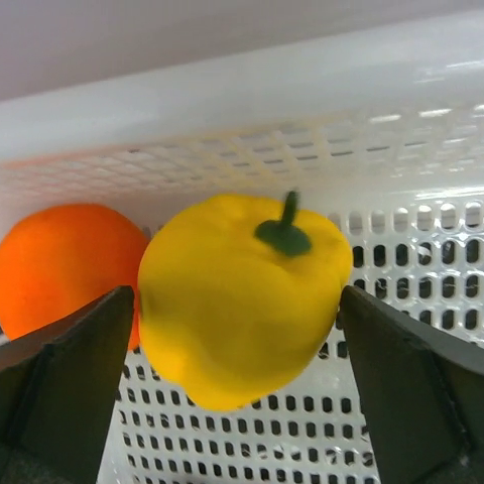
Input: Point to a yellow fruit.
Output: (238, 293)
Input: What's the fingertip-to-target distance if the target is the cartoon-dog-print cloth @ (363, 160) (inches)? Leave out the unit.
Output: no cartoon-dog-print cloth in this image
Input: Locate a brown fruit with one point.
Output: not found
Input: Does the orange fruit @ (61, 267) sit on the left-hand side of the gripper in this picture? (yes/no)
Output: yes
